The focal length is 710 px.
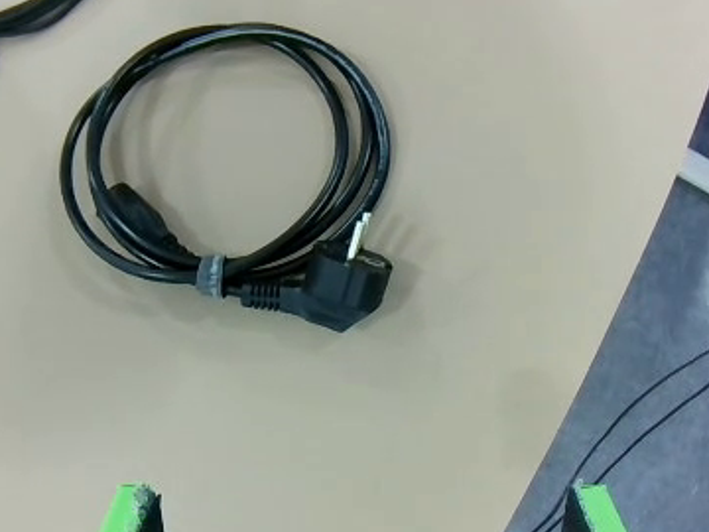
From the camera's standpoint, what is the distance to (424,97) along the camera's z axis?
36.1 centimetres

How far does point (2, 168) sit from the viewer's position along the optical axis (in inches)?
14.95

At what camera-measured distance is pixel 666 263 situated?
1.207 m

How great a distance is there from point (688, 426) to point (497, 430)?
99.3cm

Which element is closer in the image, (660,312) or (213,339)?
(213,339)

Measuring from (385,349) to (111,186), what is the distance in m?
0.170

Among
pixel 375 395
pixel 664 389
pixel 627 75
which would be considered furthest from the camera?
pixel 664 389

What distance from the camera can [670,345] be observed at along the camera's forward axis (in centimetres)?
117.5

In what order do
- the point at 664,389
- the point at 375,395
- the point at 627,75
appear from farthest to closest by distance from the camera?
the point at 664,389, the point at 627,75, the point at 375,395

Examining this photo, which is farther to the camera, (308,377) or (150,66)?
(150,66)

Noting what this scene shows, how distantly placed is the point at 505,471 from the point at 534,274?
0.309 ft

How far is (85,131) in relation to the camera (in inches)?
14.87

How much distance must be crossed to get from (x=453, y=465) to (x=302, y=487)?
0.236 ft

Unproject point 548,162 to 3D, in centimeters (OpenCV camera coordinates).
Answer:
(9.7, -5.3, 34.6)

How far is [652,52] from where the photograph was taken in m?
0.355

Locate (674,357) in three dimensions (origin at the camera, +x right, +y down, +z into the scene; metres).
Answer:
(0.567, 0.154, 1.169)

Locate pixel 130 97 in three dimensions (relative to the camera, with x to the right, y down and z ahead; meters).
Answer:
(-0.124, -0.096, 0.379)

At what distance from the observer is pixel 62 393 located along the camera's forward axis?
1.134 feet

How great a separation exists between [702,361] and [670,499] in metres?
0.250

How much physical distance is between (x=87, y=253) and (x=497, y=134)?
221 mm

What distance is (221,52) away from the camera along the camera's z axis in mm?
379

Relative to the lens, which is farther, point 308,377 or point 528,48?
point 528,48

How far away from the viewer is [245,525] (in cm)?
32.2
